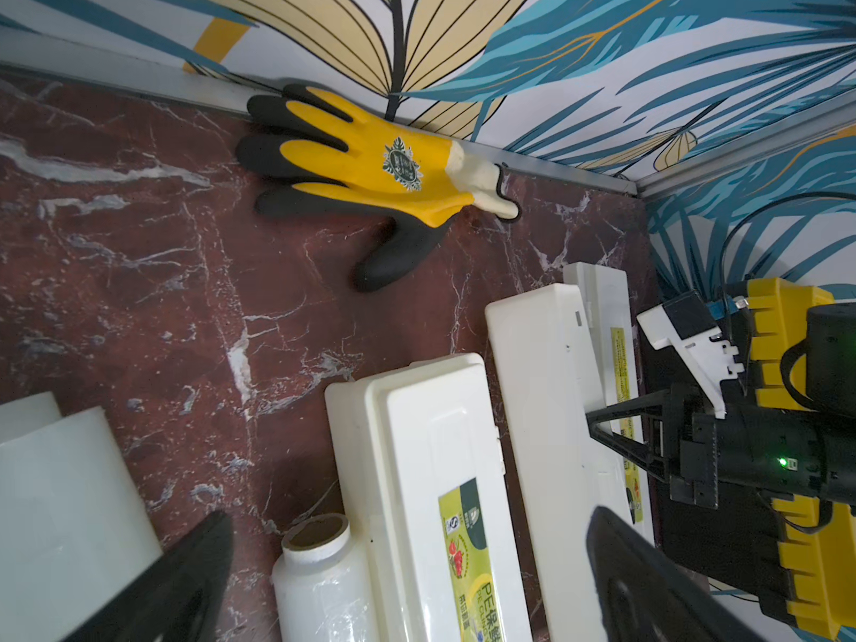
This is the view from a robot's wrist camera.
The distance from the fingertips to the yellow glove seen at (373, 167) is twenty-five centimetres.
